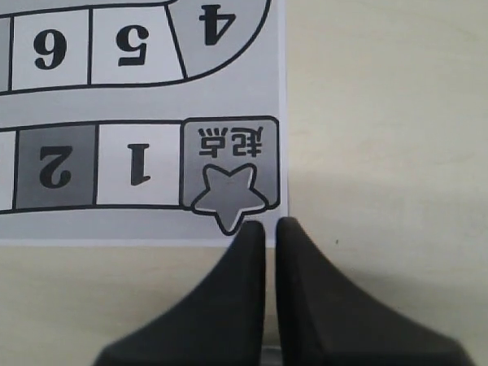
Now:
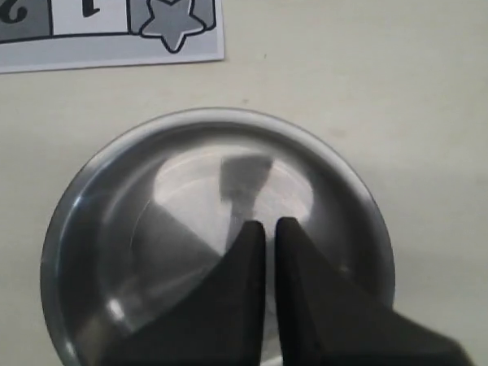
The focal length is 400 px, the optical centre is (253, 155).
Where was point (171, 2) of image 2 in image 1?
[229, 173]
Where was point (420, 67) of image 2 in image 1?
out of view
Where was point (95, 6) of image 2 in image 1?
[145, 174]
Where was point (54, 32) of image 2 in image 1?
[97, 202]
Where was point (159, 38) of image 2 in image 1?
[213, 215]
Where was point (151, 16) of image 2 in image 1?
[206, 188]
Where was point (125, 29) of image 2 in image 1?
[176, 202]
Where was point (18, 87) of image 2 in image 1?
[52, 261]
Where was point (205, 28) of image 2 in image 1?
[267, 206]
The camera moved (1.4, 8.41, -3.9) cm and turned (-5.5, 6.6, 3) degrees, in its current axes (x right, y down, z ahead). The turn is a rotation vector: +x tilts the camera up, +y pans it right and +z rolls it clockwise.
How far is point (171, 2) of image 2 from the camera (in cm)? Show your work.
In image 1: (229, 173)
Lens distortion: small
Corrected for the turn = (229, 173) rotated by (5.5, -6.6, -3) degrees = (182, 137)
Parallax in y = 137 - 2 = 135 px
Pixels from centre = 137 - 155 = -18 px
Depth = (focal length * move down - pixels from centre * move ahead) / parallax = (400 * 8.41 - (-18) * (-3.9)) / 135 = (3364 - 70.2) / 135 = 3293.8 / 135 = 24.4 cm
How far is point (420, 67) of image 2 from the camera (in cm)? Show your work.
In image 1: out of view, so can't triangulate
Depth: about 24.8 cm
